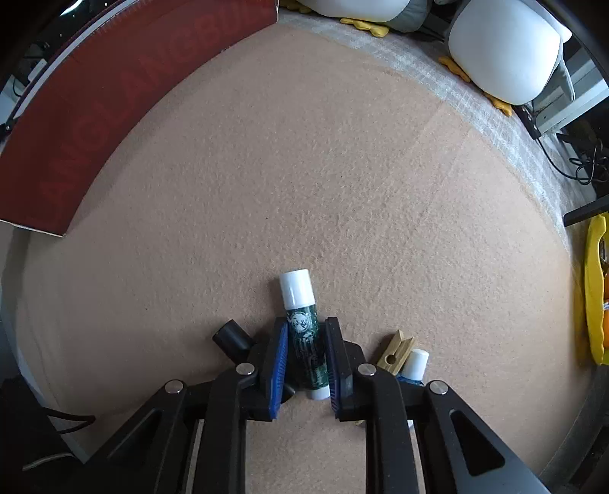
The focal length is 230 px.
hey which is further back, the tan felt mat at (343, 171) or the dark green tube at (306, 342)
The tan felt mat.
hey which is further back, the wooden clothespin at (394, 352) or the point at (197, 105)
The point at (197, 105).
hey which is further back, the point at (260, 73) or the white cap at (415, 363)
The point at (260, 73).
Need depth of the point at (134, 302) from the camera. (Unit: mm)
124 mm.
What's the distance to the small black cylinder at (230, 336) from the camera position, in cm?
12 cm.
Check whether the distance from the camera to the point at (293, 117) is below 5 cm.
No.
